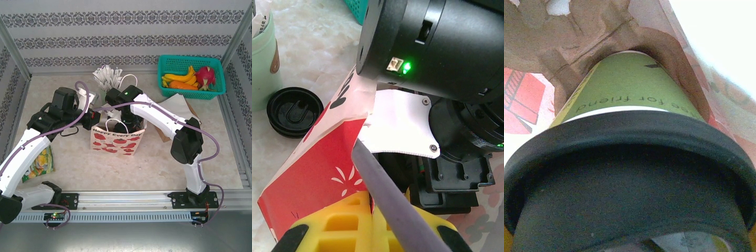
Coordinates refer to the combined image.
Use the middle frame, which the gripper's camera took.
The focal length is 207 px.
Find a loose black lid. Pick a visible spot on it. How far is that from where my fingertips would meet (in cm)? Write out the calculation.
Where the fingertips would meet: pixel (373, 203), depth ≈ 9.4 cm
Loose black lid: pixel (294, 111), depth ≈ 35.7 cm
Ahead = object depth − fingertip depth = 35.7 − 9.4 = 26.3 cm
Right of the fingertips ≈ -13.3 cm
Down from the fingertips ≈ -6.2 cm
Distance = √(ahead² + right² + down²) = √(26.3² + (-13.3)² + (-6.2)²) = 30.1 cm
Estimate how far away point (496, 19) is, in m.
0.07
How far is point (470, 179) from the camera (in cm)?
16.5
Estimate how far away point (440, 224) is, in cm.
6.5
